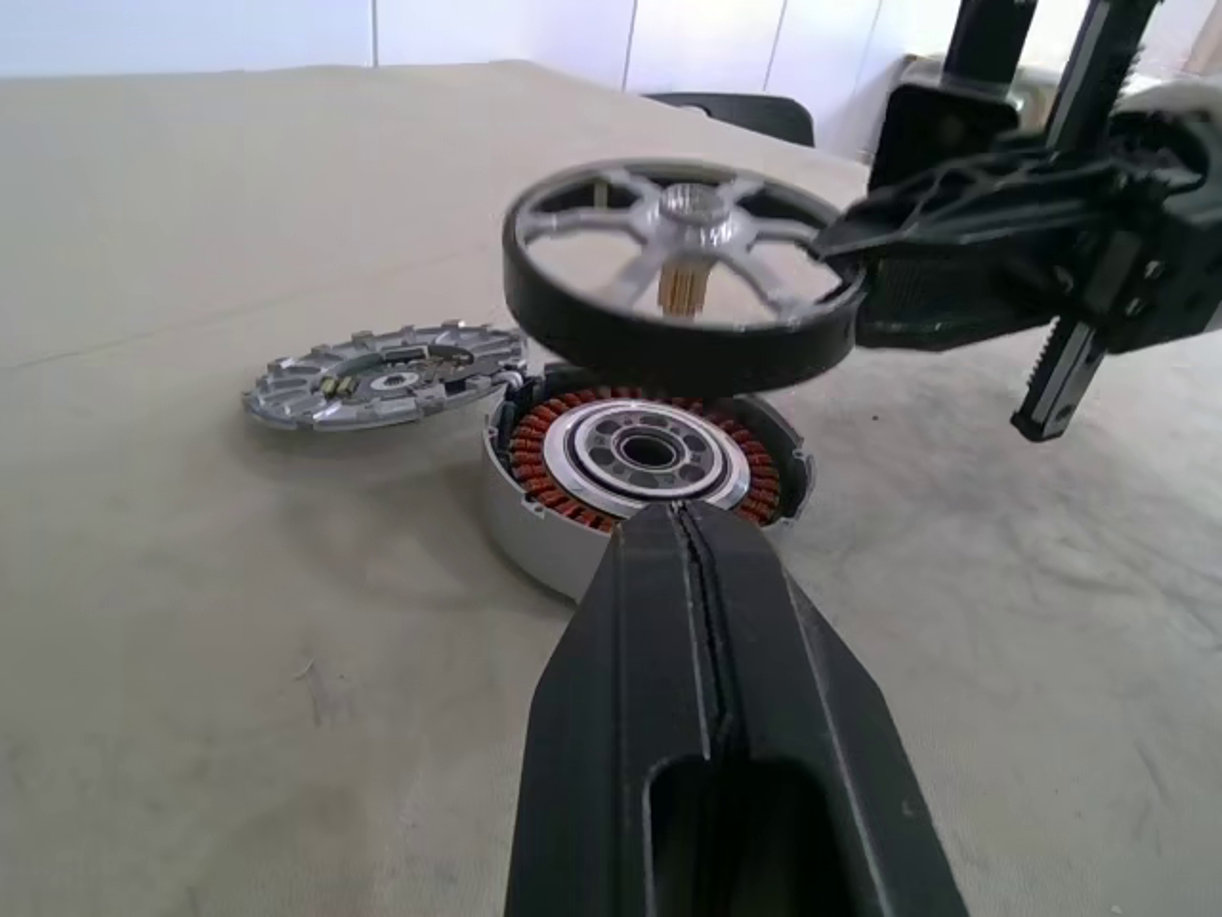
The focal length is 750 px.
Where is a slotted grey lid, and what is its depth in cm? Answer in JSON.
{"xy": [382, 375], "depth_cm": 23.0}
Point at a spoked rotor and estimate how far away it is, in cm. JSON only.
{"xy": [680, 277], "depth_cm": 16.4}
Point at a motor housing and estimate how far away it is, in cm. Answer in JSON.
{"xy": [638, 476], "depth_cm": 18.4}
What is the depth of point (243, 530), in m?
0.19
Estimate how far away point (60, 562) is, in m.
0.17
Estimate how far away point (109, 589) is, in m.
0.17
